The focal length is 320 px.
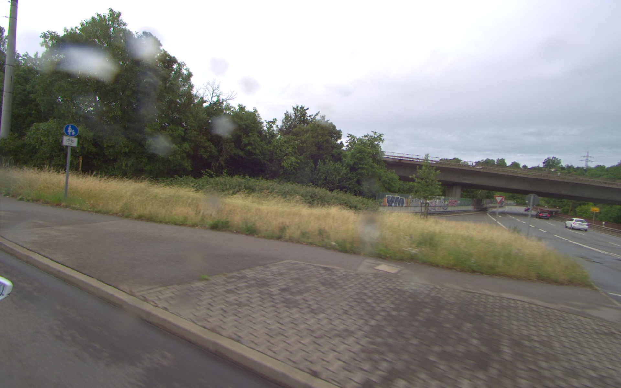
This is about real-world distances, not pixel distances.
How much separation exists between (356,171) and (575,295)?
27761 mm

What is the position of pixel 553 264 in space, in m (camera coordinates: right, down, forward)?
(6.88, 1.71, 9.11)

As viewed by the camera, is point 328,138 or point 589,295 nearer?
point 589,295

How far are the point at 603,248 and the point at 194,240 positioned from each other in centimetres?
2998

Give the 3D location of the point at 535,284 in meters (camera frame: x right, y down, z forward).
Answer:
(5.75, 2.03, 8.22)

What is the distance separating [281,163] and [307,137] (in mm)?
6174

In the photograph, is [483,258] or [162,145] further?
[162,145]

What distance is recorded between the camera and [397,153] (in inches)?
2579

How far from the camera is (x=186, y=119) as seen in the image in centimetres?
2464

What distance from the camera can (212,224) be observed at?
10.0 meters

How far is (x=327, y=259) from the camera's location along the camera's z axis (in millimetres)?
7654

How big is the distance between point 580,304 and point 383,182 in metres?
36.3

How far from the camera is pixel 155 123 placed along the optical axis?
76.6 ft

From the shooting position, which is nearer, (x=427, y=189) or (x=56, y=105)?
(x=56, y=105)

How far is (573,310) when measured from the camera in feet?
19.8

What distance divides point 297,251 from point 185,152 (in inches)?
843

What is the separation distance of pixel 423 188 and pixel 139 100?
23385 millimetres

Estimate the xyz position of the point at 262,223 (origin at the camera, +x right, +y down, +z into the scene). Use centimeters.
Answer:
(-161, 64, 1037)

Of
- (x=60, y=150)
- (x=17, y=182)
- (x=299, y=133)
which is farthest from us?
(x=299, y=133)

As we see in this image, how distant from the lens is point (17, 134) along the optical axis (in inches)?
863

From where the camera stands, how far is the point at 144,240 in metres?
6.76

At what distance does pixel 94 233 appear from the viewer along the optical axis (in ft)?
22.5

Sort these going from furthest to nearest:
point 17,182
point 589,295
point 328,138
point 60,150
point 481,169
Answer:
point 481,169
point 328,138
point 60,150
point 17,182
point 589,295
